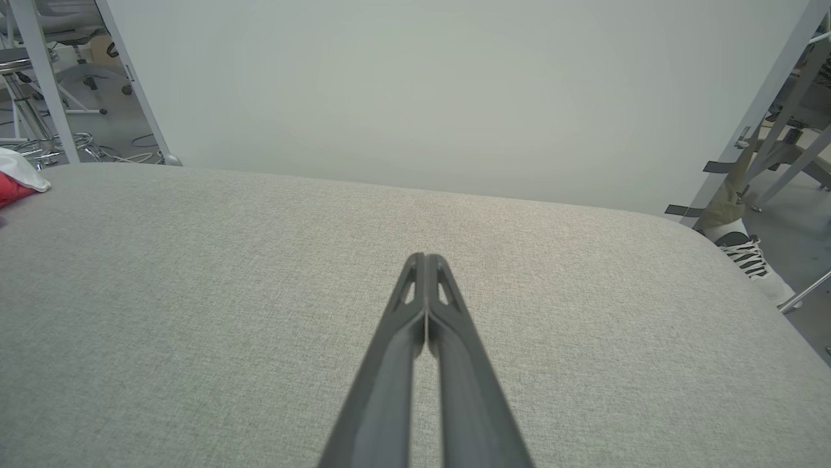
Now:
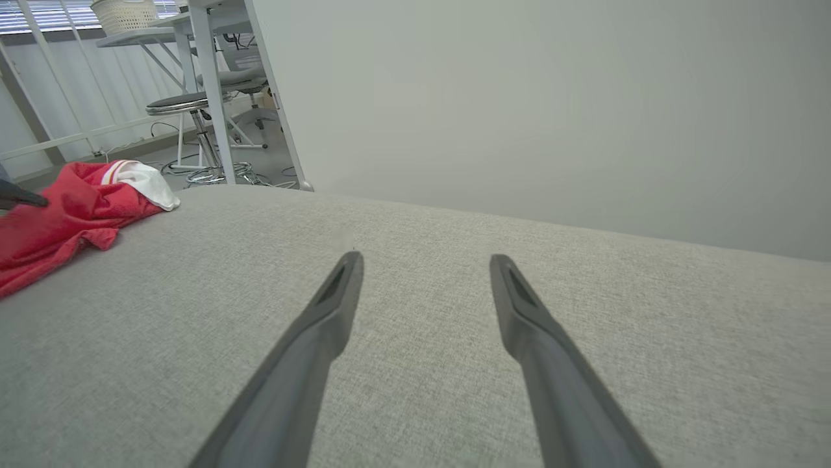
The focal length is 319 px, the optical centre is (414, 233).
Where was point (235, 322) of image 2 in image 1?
[155, 263]
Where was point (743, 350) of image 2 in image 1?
[448, 240]
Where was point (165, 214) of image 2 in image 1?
[41, 194]
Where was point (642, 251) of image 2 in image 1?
[423, 198]
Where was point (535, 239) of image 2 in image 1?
[364, 195]
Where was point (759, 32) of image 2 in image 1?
[501, 59]
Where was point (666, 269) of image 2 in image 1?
[431, 207]
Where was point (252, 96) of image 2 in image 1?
[76, 48]
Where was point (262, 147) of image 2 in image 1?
[100, 112]
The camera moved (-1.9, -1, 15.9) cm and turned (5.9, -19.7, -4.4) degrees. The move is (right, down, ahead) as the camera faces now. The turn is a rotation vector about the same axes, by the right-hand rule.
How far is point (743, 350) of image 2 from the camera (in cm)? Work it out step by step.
Same point in image 1: (448, 240)
Lens distortion: too large to triangulate
Depth ≈ 15.8 cm
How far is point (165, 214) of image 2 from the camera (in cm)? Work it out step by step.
Same point in image 1: (41, 194)
Lens distortion: too large to triangulate
Depth ≈ 41.1 cm
